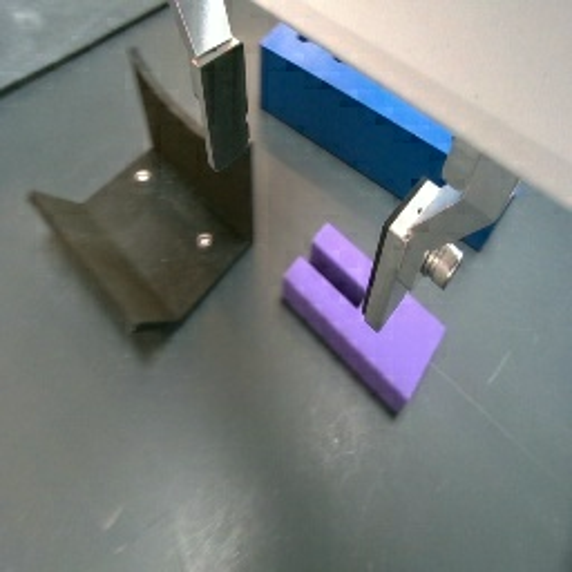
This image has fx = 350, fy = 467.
- Not the pixel distance, the real one: how far is the spot at (56, 27) from the spot at (434, 530)?
- Roughly 46.9 centimetres in a straight line.
- Measure the straight-line distance from the spot at (50, 23) to the spot at (235, 550).
- Close to 40.9 centimetres.
- Give the depth of the spot at (56, 27) relative to the camera.
- 35.7 centimetres, roughly.
- Which is at less depth: the spot at (50, 23) or the spot at (70, 177)?
- Closer: the spot at (70, 177)
- Is the spot at (494, 271) at a shallower depth than the spot at (235, 550)? (yes/no)
- No.
- Check: the spot at (434, 530) nearer than 10 centimetres to camera? (yes/no)
- No.
